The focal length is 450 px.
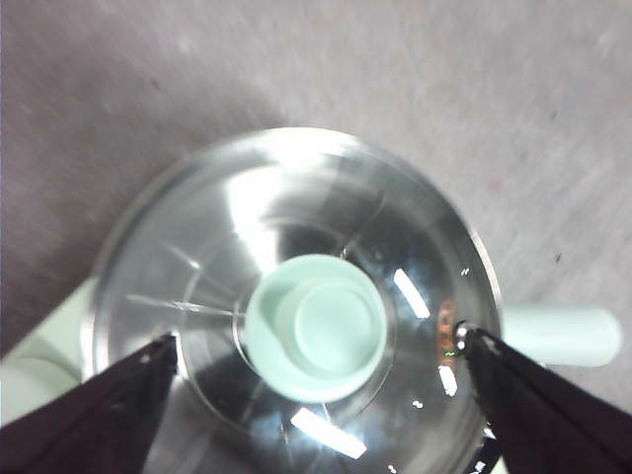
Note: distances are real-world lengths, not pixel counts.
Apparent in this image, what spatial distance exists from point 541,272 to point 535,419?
0.298 metres

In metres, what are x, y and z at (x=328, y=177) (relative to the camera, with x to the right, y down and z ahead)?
(0.002, -0.026, 0.190)

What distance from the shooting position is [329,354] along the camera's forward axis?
0.130 metres

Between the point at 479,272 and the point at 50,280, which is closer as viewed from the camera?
the point at 479,272

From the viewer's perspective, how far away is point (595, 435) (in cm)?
7.2

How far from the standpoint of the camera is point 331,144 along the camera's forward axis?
182 mm

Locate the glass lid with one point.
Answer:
(297, 218)

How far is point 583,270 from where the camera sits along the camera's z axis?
0.364 metres

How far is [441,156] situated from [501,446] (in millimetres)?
282

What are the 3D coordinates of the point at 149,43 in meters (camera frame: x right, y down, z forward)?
(-0.126, -0.141, 0.327)

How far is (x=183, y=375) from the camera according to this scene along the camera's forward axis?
18.0cm

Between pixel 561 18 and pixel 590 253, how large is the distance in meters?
0.214

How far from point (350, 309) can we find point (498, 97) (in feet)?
1.028

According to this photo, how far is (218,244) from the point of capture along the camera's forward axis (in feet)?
0.614

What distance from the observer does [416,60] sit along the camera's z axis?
1.209 ft

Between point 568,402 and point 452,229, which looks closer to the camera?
point 568,402

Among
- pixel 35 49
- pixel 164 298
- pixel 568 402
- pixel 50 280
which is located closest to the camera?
pixel 568 402

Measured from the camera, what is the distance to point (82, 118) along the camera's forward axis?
0.308m
